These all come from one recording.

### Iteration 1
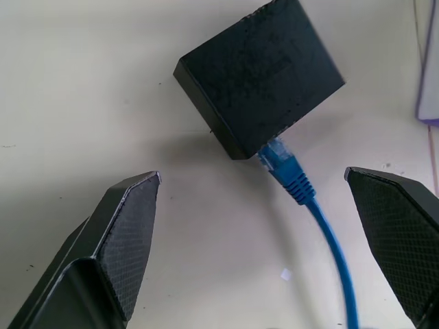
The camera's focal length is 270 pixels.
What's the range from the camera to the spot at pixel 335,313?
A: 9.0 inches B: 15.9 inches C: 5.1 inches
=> C
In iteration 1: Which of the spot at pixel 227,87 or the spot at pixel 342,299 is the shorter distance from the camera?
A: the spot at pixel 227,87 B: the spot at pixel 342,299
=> A
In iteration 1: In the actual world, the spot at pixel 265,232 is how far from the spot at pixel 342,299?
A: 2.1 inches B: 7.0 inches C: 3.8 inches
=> A

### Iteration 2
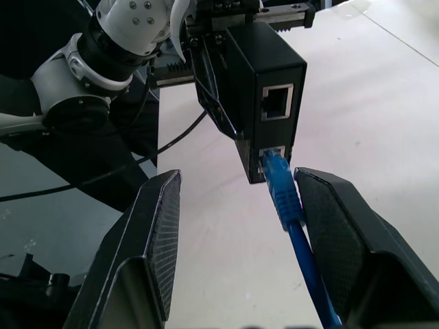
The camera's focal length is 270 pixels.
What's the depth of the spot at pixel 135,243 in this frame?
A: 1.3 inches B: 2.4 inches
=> B
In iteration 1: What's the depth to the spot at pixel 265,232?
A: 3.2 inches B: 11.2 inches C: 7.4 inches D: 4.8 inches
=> D
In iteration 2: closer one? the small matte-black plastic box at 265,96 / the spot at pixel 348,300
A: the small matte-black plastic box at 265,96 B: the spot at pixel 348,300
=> B
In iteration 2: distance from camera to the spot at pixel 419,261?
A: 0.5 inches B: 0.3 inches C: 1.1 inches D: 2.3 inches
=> D
